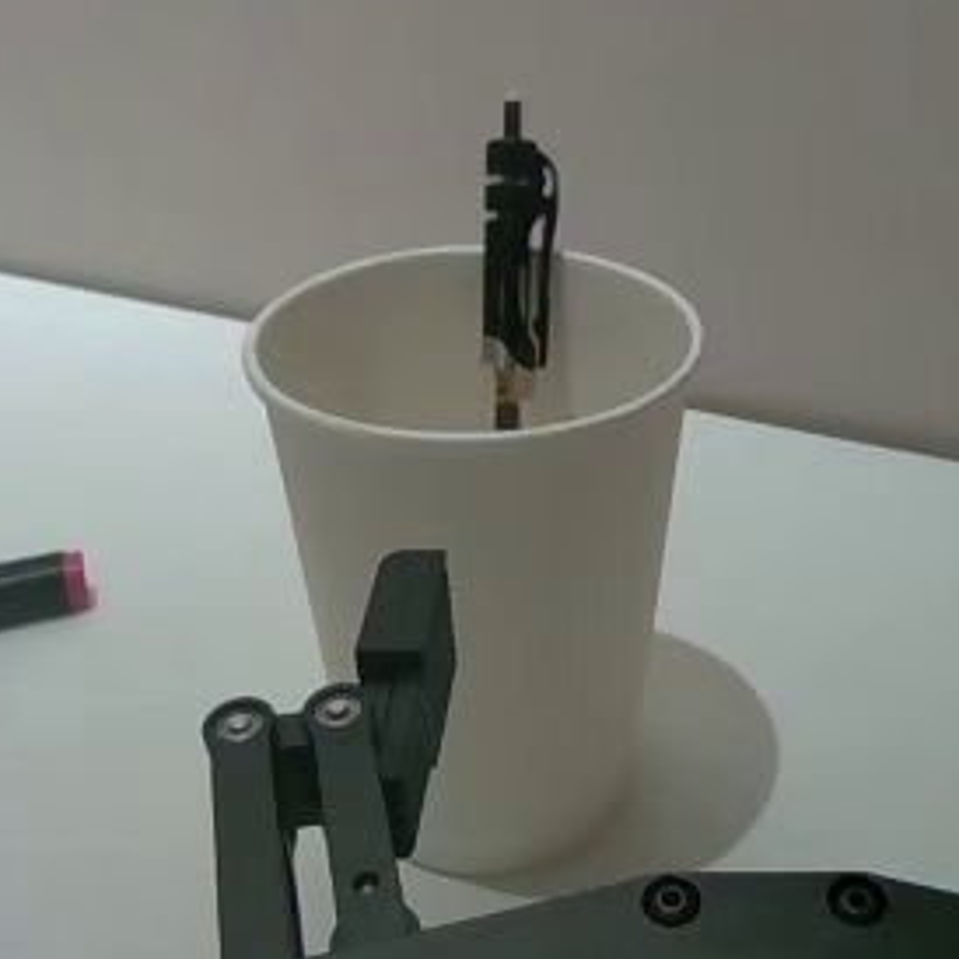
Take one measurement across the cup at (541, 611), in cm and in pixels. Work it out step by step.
Physical size ≈ 12.7 cm
Edge pixels: (446, 249), (598, 824)
Apparent size = √((598 − 446)² + (824 − 249)²) = 595 px
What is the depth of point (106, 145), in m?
0.54
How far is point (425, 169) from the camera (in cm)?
48.9
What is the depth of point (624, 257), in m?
0.47
